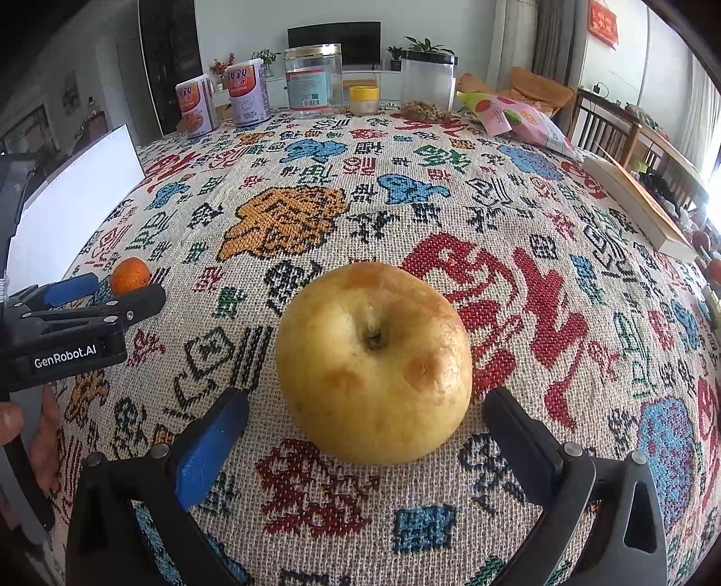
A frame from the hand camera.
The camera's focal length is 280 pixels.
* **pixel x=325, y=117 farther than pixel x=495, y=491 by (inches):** 10.6
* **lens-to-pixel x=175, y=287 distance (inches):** 5.9
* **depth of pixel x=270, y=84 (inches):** 77.5
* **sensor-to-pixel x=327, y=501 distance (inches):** 3.4
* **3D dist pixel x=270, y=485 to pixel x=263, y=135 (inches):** 15.8
